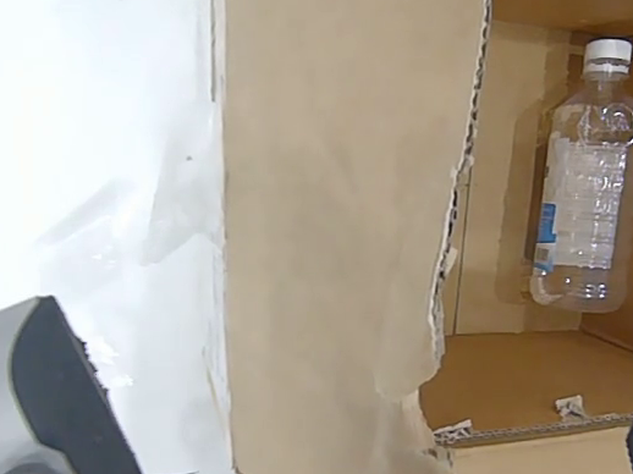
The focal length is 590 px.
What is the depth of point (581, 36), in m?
0.418
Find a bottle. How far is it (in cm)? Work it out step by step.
Location: (588, 178)
Endpoints: (570, 312), (608, 37)
Apparent size = √((608 − 570)² + (312 − 37)²) = 278 px
True size ≈ 18.8 cm
Distance from the camera = focal length × true size / apparent size = 590 × 18.8 / 278 = 39.9 cm
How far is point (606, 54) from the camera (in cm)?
38.6
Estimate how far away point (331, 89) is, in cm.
14.4
